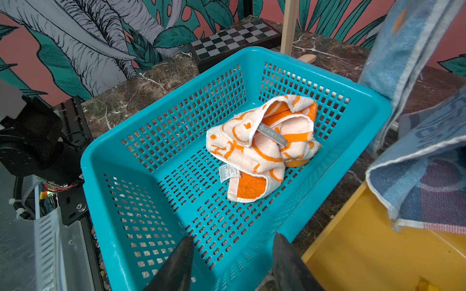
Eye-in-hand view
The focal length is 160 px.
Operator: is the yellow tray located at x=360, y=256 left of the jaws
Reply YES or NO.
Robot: NO
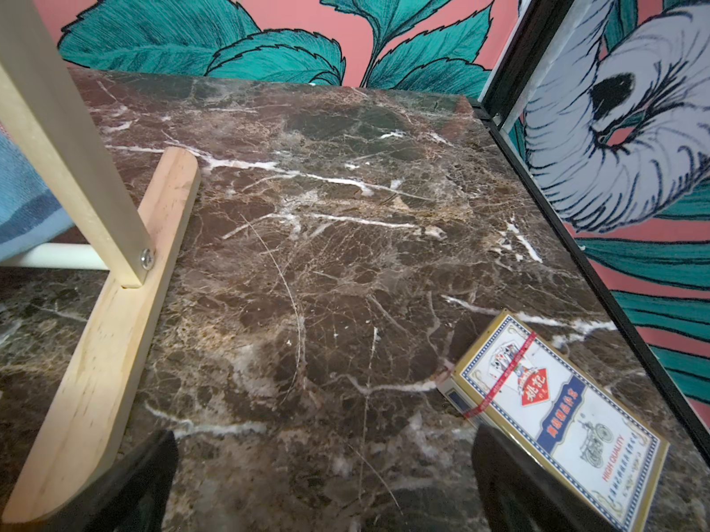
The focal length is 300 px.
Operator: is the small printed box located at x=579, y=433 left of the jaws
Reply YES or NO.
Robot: NO
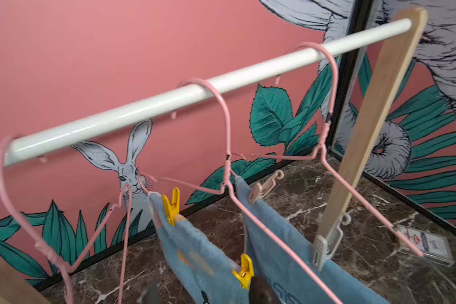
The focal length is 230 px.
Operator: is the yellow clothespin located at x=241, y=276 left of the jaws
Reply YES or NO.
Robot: NO
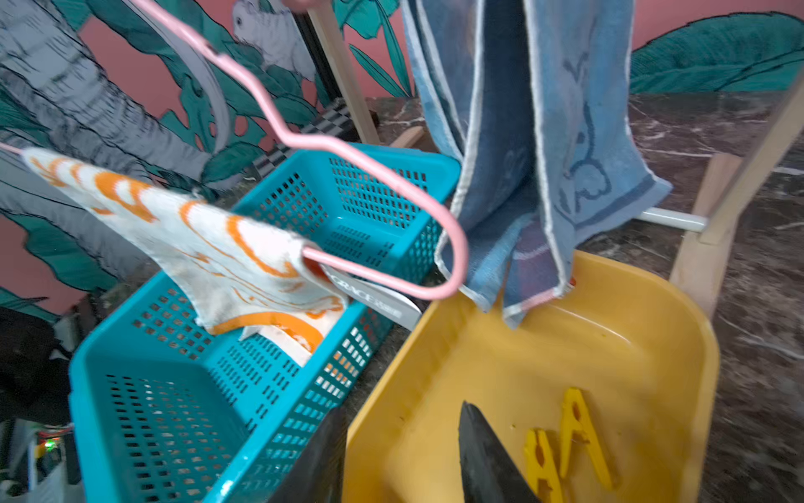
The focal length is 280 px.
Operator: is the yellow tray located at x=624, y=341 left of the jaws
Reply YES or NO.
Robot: NO
